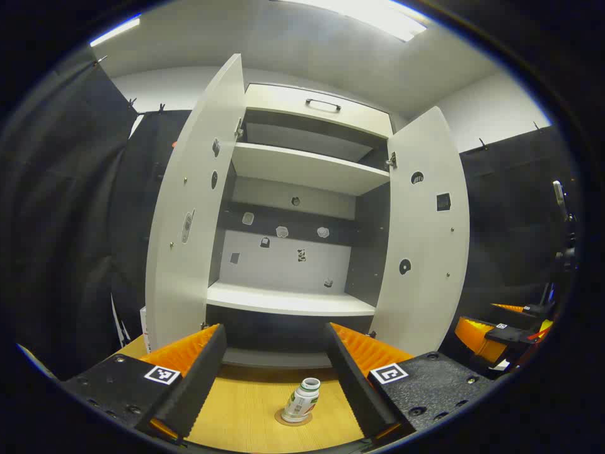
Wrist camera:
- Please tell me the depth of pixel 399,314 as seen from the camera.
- Looks like 42.1 cm.
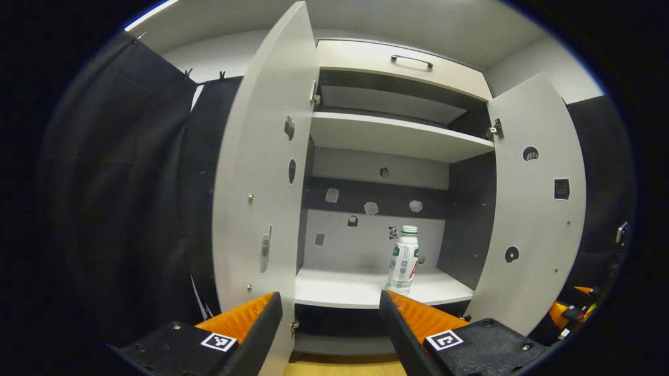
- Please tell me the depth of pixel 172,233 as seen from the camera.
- Looks like 66.4 cm.
